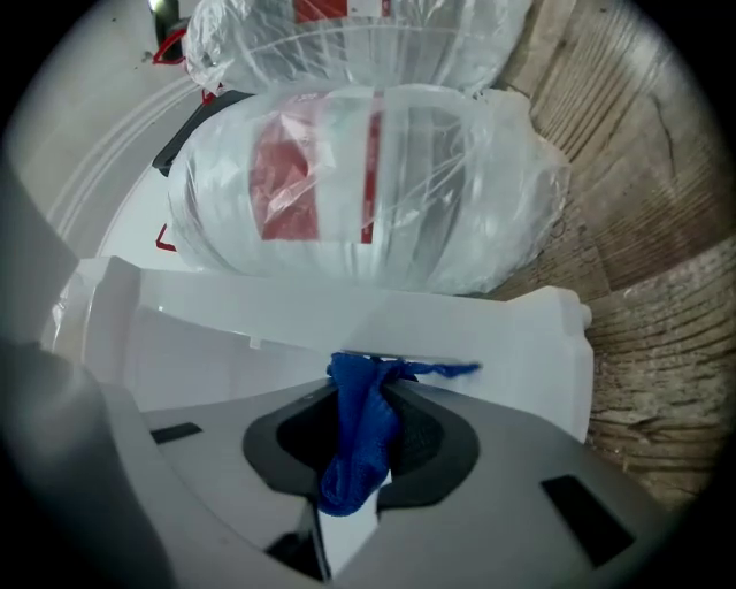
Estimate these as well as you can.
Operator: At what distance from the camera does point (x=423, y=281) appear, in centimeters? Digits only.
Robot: 17.1
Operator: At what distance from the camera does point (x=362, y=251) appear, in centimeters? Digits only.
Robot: 14.6
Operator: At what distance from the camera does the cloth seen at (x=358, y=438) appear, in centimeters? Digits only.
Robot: 7.8
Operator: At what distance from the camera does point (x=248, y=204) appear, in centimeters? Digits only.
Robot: 12.4
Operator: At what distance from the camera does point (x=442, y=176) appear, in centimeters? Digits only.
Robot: 10.5
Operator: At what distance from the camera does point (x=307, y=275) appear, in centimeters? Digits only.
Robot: 17.0
